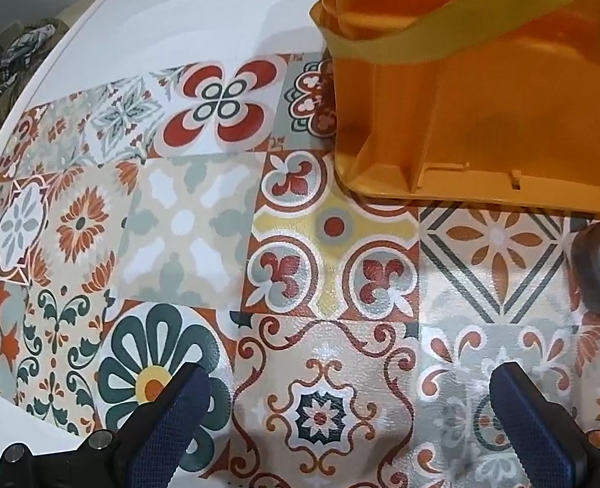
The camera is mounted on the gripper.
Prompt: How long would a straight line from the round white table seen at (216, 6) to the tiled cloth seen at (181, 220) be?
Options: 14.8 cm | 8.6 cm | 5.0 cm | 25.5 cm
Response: 25.5 cm

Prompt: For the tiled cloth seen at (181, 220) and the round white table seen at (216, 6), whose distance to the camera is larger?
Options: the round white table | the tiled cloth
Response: the round white table

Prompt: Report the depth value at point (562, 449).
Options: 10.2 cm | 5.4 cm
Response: 5.4 cm

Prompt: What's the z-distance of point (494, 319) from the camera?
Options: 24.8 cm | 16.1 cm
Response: 16.1 cm

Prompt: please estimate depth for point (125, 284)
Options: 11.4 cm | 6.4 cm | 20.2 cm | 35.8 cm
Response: 20.2 cm

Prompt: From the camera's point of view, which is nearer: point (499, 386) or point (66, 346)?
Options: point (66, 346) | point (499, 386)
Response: point (499, 386)

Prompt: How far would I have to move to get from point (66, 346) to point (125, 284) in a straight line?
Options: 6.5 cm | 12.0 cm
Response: 6.5 cm

